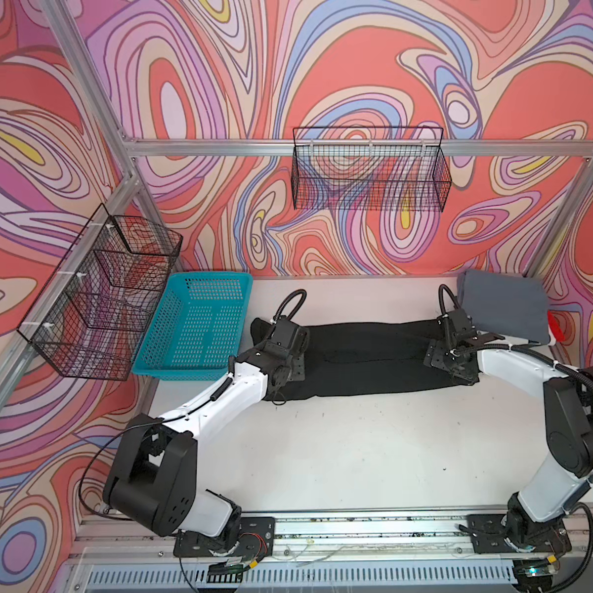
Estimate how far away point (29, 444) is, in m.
0.647
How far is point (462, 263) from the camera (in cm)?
126.5
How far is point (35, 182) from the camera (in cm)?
67.4
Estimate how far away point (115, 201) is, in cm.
88.0
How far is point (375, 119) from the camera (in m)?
0.913
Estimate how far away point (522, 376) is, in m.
0.586
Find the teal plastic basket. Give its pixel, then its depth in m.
(192, 325), 1.112 m
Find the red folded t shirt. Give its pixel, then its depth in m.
(555, 325), 1.130 m
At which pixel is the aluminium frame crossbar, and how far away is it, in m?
(132, 147), 0.911 m
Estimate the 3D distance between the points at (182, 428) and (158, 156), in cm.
79.9
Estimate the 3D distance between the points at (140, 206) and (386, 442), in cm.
92.9
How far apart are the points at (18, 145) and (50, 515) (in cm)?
68.0
